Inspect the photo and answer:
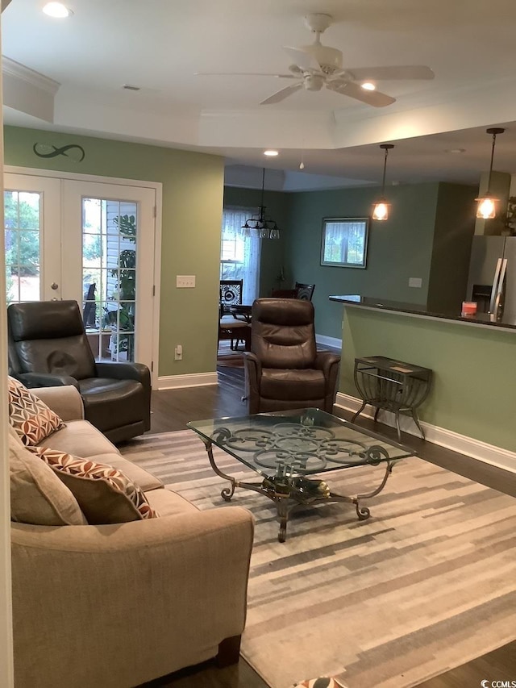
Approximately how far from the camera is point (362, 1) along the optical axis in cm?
275

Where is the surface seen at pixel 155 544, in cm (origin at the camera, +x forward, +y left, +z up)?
(175, 31, -60)

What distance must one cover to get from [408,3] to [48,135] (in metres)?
3.33

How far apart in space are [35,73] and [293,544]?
12.3ft

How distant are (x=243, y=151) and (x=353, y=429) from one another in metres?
3.18

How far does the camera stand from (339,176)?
23.6 feet

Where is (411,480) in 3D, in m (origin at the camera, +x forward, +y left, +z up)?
(3.80, -1.00, -0.89)

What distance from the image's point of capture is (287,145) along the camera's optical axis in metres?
5.24

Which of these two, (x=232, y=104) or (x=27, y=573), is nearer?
(x=27, y=573)

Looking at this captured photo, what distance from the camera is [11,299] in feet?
16.7

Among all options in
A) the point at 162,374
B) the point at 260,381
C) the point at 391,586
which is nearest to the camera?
the point at 391,586

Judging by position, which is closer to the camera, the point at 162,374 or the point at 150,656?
the point at 150,656

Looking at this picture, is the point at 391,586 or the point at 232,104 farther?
the point at 232,104

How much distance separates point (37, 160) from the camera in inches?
194

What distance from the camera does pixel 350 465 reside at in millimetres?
2967

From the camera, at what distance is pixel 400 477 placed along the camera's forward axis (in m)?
3.84

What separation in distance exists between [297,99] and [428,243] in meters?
3.41

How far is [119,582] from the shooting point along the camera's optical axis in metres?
1.70

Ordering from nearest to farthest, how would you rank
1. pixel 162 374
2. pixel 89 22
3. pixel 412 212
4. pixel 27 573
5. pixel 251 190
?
1. pixel 27 573
2. pixel 89 22
3. pixel 162 374
4. pixel 412 212
5. pixel 251 190

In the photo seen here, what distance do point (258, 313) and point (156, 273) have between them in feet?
3.79

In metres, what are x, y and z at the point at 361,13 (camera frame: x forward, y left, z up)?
(2.90, -0.52, 1.65)

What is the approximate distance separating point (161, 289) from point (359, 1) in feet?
11.4

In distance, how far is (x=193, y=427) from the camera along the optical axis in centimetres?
337
